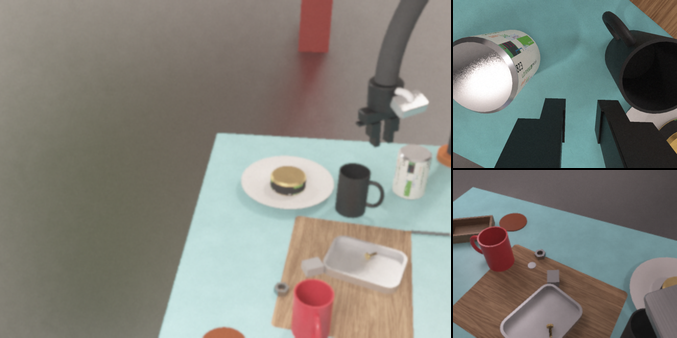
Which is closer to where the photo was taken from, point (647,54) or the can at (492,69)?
the can at (492,69)
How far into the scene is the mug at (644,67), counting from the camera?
10.3 inches
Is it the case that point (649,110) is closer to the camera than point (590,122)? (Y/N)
Y
